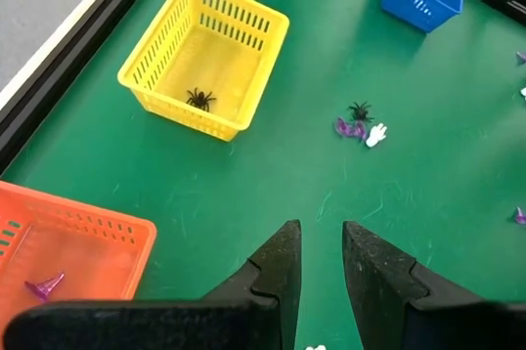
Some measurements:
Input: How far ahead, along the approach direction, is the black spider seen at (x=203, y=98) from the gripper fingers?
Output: 24.3 cm
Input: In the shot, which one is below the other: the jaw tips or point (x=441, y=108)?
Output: The jaw tips
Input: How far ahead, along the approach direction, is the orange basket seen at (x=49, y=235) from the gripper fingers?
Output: 12.1 cm
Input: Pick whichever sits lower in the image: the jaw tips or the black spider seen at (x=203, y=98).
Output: The jaw tips
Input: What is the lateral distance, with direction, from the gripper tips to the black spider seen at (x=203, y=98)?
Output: 10.5 cm to the left
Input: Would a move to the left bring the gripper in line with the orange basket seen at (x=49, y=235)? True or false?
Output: True
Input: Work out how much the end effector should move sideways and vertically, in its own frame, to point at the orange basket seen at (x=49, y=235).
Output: 20.4 cm to the left, 7.1 cm down
